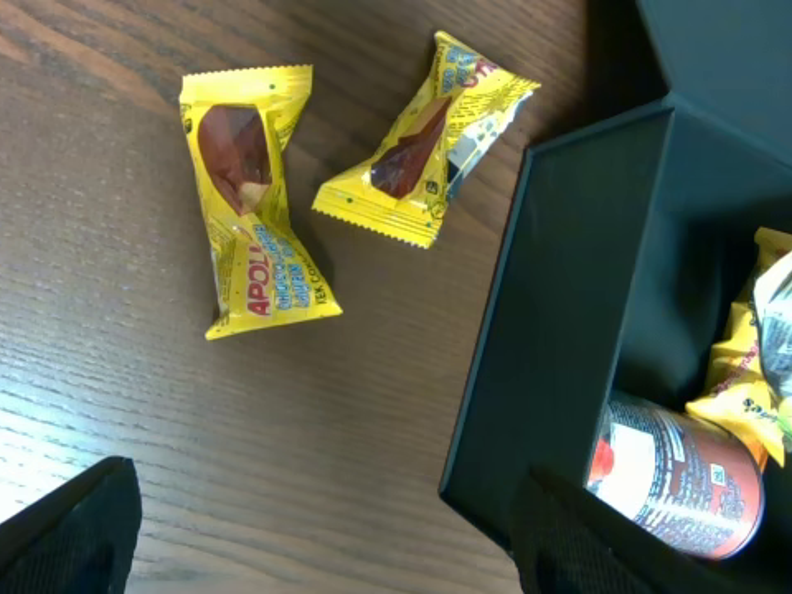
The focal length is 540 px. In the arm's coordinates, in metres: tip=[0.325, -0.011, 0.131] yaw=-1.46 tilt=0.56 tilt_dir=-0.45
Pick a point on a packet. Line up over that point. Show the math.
Packet: pixel (240, 104)
Going straight down, the gripper lands at: (215, 379)
Gap right in the image ≈ 0.004 m
Gap up in the image ≈ 0.109 m
Image right, in the arm's axes = (cos(yaw), sin(yaw)) = (cos(-1.46), sin(-1.46)) = (0.111, -0.994)
Image up, in the arm's axes = (-sin(yaw), cos(yaw)) = (0.994, 0.111)
Move = gap right × image right + gap up × image up = 0.004 × (0.111, -0.994) + 0.109 × (0.994, 0.111) = (0.109, 0.008) m
Target = tip + move = (0.325, -0.011) + (0.109, 0.008) = (0.434, -0.003) m
Distance to move = √(0.109² + 0.008²) = 0.109 m
Lined up before the move (within 0.02 m)? 0.109 ≥ 0.02, so no
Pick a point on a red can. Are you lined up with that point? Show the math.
Red can: pixel (675, 476)
Going straight down, the gripper lands at: (215, 379)
Gap right in the image ≈ 0.175 m
Gap up in the image ≈ -0.036 m
Image right, in the arm's axes = (cos(yaw), sin(yaw)) = (cos(-1.46), sin(-1.46)) = (0.111, -0.994)
Image up, in the arm's axes = (-sin(yaw), cos(yaw)) = (0.994, 0.111)
Move = gap right × image right + gap up × image up = 0.175 × (0.111, -0.994) + (-0.036) × (0.994, 0.111) = (-0.016, -0.178) m
Target = tip + move = (0.325, -0.011) + (-0.016, -0.178) = (0.309, -0.189) m
Distance to move = √((-0.016)² + (-0.178)²) = 0.179 m
Lined up (within 0.02 m)? 0.179 ≥ 0.02, so no
